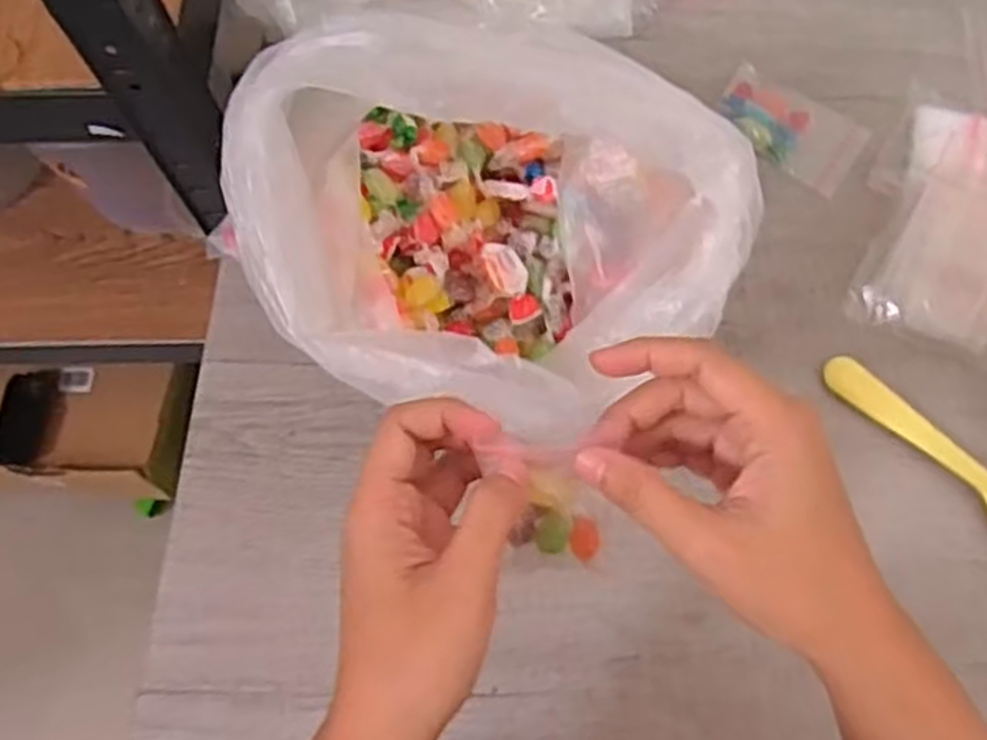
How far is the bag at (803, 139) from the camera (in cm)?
59.2
